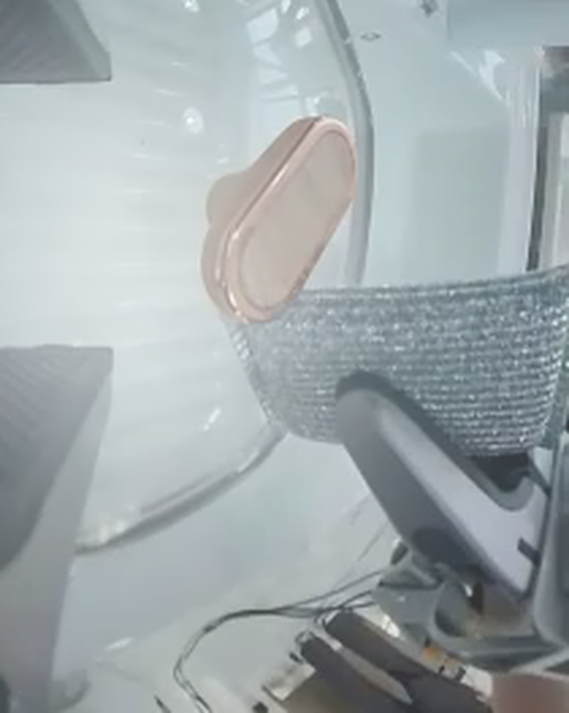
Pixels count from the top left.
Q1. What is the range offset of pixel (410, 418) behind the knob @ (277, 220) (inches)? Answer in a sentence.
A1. From the viewpoint, pixel (410, 418) is farther than the knob @ (277, 220) by approximately 1.5 inches.

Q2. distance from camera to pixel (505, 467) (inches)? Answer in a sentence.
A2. Pixel (505, 467) lies at roughly 6.7 inches from the camera.

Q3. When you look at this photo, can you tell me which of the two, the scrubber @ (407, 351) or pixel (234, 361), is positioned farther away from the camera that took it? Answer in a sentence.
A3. Between the scrubber @ (407, 351) and pixel (234, 361), the more distant from the lens is pixel (234, 361).

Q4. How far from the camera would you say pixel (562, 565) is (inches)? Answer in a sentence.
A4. The scene depth at pixel (562, 565) is 5.7 inches.

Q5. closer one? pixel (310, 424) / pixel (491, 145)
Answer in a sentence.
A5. Of pixel (310, 424) and pixel (491, 145), the one in front from the camera's view is pixel (310, 424).

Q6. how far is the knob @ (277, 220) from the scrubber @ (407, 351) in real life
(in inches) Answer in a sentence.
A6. Between the scrubber @ (407, 351) and the knob @ (277, 220), the distance is 2.6 inches.

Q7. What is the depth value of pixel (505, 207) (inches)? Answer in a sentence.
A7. Pixel (505, 207) sits 18.5 inches from the camera.

